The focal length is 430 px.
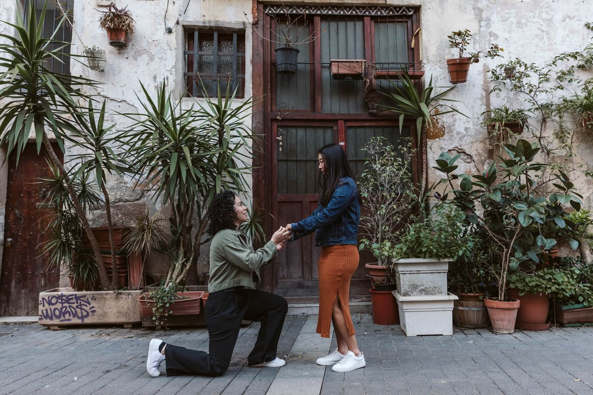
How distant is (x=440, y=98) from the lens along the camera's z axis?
17.8 ft

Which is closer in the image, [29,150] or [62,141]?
[62,141]

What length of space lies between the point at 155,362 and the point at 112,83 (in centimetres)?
370

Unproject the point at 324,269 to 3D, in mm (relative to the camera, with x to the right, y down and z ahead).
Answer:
(210, 538, 3236)

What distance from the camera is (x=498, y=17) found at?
18.0 feet

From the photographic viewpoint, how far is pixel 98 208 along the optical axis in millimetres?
5102

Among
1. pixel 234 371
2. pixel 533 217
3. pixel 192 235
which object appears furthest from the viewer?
pixel 192 235

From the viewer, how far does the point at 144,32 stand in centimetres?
545

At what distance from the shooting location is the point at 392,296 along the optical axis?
4.60m

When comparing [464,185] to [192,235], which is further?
[192,235]

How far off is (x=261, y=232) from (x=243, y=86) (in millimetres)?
1992

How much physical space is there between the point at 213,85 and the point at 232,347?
3.66m

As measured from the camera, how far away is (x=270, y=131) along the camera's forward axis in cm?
553

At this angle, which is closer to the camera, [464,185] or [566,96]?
[464,185]

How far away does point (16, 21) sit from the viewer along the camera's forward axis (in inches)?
199

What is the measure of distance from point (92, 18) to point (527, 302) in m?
5.95

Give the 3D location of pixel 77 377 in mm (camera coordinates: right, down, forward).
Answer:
(-1557, 1281, 3088)

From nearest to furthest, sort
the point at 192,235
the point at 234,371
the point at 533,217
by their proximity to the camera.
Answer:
the point at 234,371 → the point at 533,217 → the point at 192,235

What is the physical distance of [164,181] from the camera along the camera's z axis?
437 centimetres

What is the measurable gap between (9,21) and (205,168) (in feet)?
11.4

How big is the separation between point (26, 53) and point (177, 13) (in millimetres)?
2040

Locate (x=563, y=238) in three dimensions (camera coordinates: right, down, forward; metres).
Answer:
(3.04, 0.47, 4.96)

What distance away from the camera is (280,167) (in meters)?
5.54
